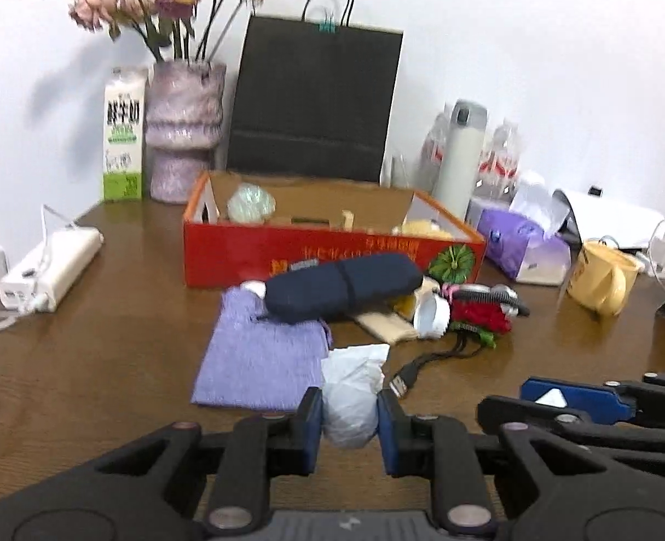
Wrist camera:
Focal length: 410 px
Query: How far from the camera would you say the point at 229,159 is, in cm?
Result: 63.3 centimeters
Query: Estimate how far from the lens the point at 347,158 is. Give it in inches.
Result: 25.6 inches
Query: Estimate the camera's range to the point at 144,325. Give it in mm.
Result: 329 millimeters
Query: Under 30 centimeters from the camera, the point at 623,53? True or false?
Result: False
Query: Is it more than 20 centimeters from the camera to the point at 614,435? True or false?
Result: False
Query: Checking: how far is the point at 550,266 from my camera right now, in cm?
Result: 52.5 centimeters
